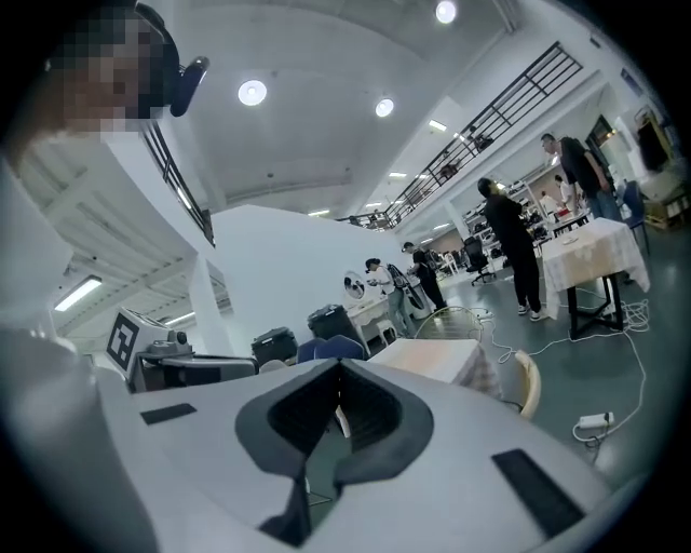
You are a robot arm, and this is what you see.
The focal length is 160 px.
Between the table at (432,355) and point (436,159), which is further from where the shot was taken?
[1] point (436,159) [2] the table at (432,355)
[1]
